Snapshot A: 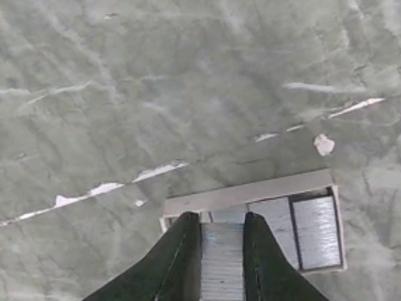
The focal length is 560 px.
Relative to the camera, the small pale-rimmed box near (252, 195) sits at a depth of 170mm.
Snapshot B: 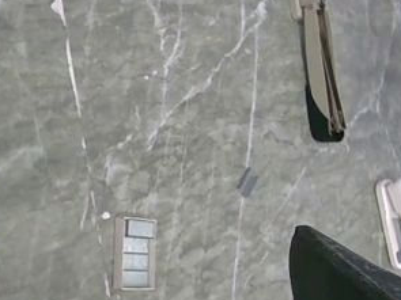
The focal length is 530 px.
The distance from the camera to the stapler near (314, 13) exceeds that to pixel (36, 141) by 213mm.
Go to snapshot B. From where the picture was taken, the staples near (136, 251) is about 399mm away.
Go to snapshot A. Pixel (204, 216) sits 170mm from the camera.
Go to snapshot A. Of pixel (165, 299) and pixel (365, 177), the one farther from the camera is pixel (365, 177).
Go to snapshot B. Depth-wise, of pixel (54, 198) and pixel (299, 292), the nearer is pixel (299, 292).
